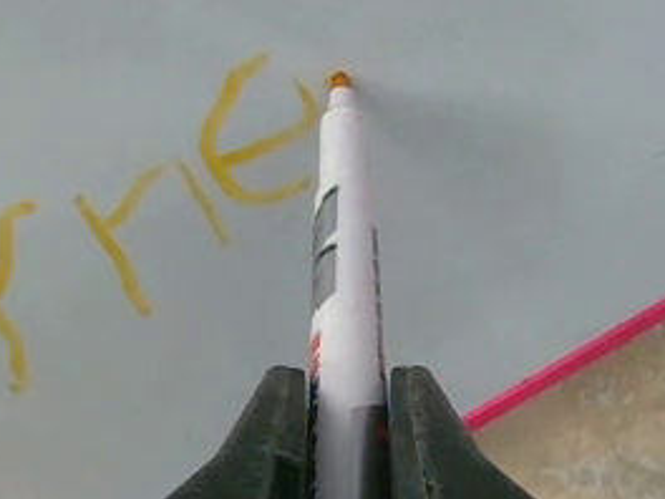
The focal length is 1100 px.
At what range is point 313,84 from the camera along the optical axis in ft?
0.67

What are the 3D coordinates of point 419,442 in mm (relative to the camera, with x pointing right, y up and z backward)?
(9, -20, -112)

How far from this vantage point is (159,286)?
0.22 m

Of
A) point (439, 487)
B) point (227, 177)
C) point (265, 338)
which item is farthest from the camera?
point (265, 338)

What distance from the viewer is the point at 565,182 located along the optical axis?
0.23 m

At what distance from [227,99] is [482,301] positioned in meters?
0.08

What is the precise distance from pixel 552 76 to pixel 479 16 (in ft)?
0.07

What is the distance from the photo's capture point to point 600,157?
0.23 m

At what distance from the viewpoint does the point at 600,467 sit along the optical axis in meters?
0.27

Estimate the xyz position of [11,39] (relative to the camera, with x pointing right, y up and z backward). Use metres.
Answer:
(-0.054, 0.035, -0.187)

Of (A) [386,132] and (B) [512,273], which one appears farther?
(B) [512,273]

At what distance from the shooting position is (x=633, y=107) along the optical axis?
0.738 feet

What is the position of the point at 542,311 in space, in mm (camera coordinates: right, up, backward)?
(48, -14, -247)

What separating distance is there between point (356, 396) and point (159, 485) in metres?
0.13

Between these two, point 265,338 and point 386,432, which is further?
point 265,338

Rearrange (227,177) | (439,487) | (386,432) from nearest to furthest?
(439,487) < (386,432) < (227,177)

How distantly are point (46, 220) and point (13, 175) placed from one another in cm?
1.1

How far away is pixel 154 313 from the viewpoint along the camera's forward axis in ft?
0.73

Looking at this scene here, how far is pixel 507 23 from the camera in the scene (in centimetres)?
20.8

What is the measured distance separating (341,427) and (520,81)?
0.359 ft

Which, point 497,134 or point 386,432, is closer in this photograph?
point 386,432

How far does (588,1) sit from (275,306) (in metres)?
0.09

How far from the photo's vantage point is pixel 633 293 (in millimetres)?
252
